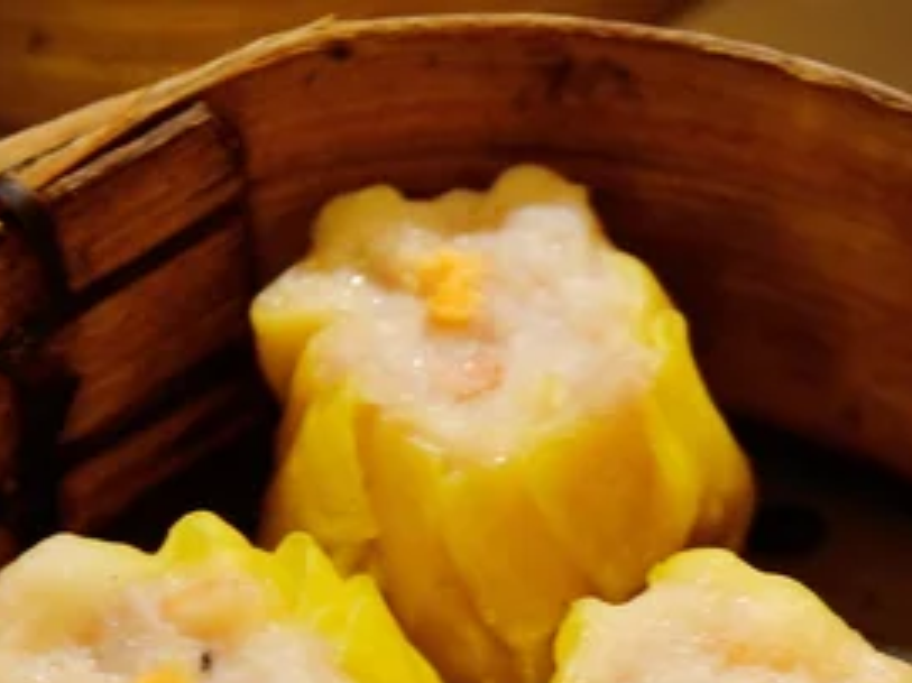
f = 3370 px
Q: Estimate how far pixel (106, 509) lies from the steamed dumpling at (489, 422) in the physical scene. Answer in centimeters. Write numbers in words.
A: four centimetres
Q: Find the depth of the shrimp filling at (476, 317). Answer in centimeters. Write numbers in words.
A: twenty-nine centimetres
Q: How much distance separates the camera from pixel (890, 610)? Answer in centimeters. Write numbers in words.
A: thirty centimetres
